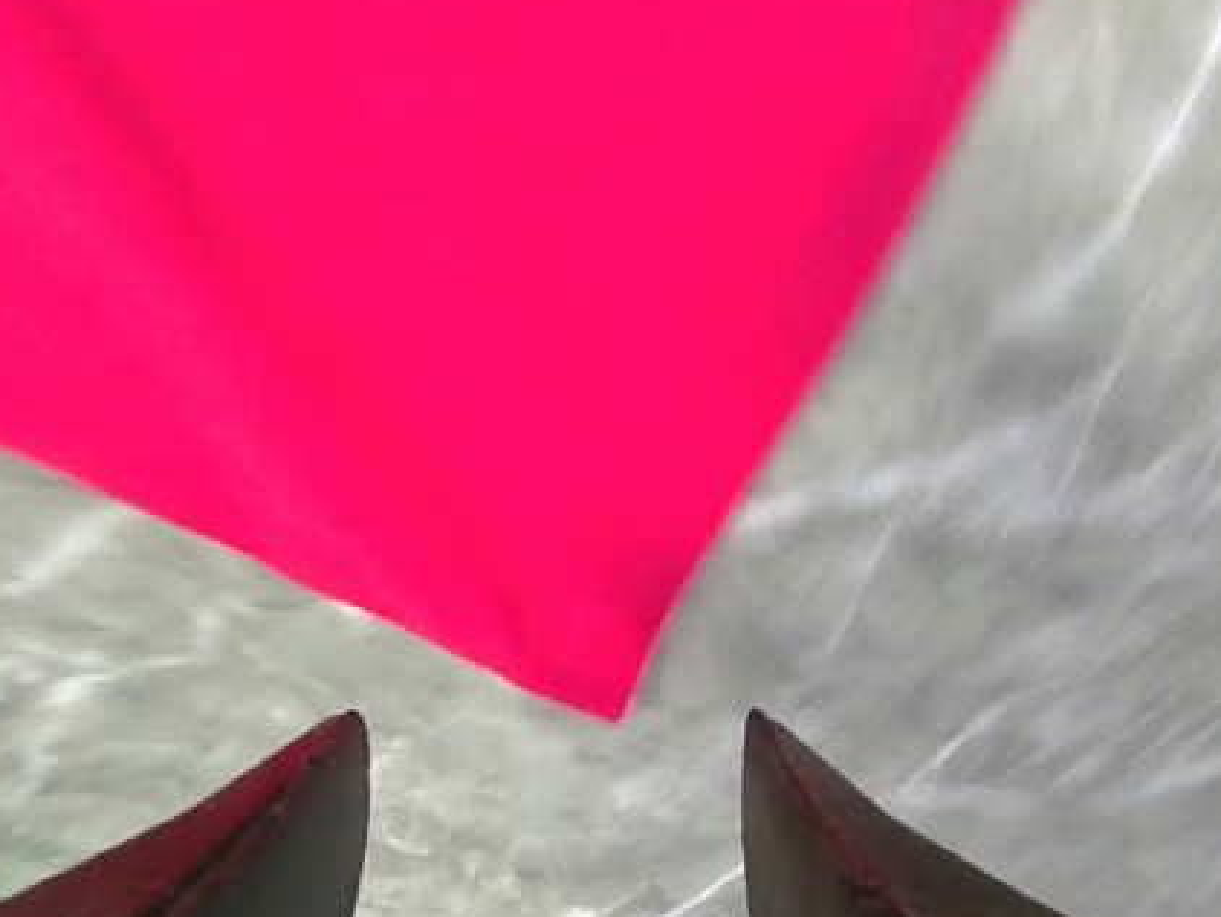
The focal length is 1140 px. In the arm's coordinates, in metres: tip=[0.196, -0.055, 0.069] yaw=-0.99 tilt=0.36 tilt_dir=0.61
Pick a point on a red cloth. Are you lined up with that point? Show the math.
Red cloth: at (423, 253)
Going straight down, the gripper lands at: (567, 536)
Error right in the picture ≈ -0.021 m
Error up in the picture ≈ 0.050 m
Picture right, in the arm's axes = (cos(yaw), sin(yaw)) = (cos(-0.99), sin(-0.99)) = (0.549, -0.836)
Picture up, in the arm's axes = (-sin(yaw), cos(yaw)) = (0.836, 0.549)
Move = error right × picture right + error up × picture up = -0.021 × (0.549, -0.836) + 0.050 × (0.836, 0.549) = (0.030, 0.045) m
Goal = tip + move = (0.196, -0.055) + (0.030, 0.045) = (0.226, -0.010) m
Length of the move = √(0.030² + 0.045²) = 0.054 m
Lined up (within 0.02 m)? 0.054 ≥ 0.02, so no
